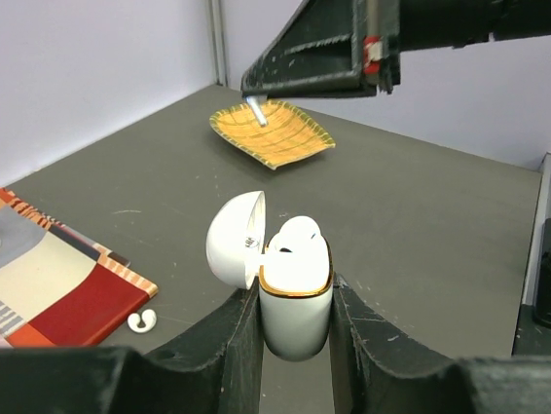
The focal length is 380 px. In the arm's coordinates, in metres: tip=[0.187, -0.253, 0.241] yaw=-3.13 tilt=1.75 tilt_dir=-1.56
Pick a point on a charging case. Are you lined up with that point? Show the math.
Charging case: pixel (292, 267)
Spot straight below the gripper: (296, 283)
Error right in the picture: about -0.001 m
Error up in the picture: about -0.023 m, ignoring height (the point only appears above the landing spot because of the viewpoint)
Picture right, in the arm's axes = (cos(yaw), sin(yaw)) = (cos(-3.13), sin(-3.13)) = (-1.000, -0.012)
Picture up, in the arm's axes = (-sin(yaw), cos(yaw)) = (0.012, -1.000)
Move = error right * picture right + error up * picture up = -0.001 * (-1.000, -0.012) + (-0.023) * (0.012, -1.000) = (0.001, 0.023) m
New position = tip + move = (0.187, -0.253) + (0.001, 0.023) = (0.188, -0.230) m
Distance to move = sqrt(0.001^2 + 0.023^2) = 0.023 m
Lined up (within 0.02 m)? 0.023 >= 0.02, so no
